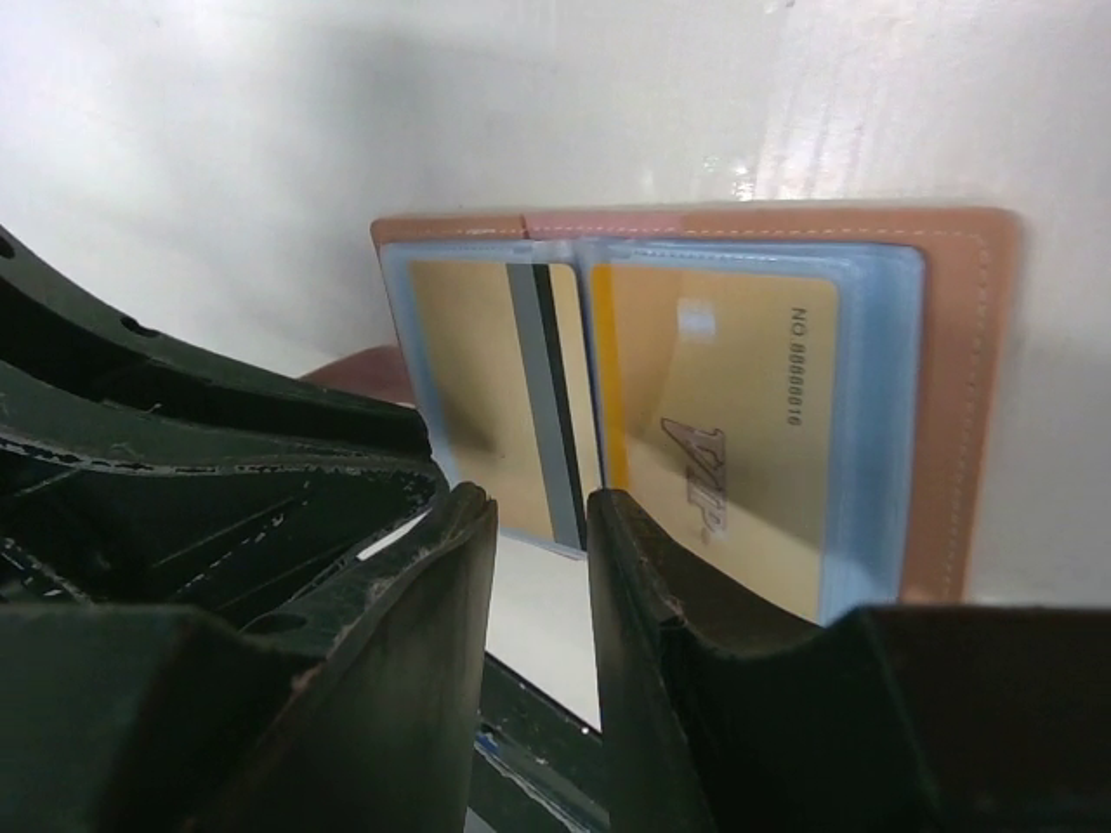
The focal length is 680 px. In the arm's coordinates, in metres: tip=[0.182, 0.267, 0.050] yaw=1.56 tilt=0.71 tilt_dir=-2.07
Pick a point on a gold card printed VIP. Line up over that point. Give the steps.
Gold card printed VIP: pixel (716, 360)
Where the gripper would land: (615, 435)
Gap right in the picture ≈ 0.024 m
Gap up in the picture ≈ 0.028 m
Picture right, in the arm's axes = (cos(yaw), sin(yaw)) = (cos(1.56), sin(1.56)) = (0.011, 1.000)
Picture up, in the arm's axes = (-sin(yaw), cos(yaw)) = (-1.000, 0.011)
Move = gap right × picture right + gap up × picture up = 0.024 × (0.011, 1.000) + 0.028 × (-1.000, 0.011) = (-0.028, 0.024) m
Goal = tip + move = (0.182, 0.267) + (-0.028, 0.024) = (0.154, 0.291) m
Distance to move = √((-0.028)² + 0.024²) = 0.037 m
Already lined up (within 0.02 m)? 0.037 ≥ 0.02, so no
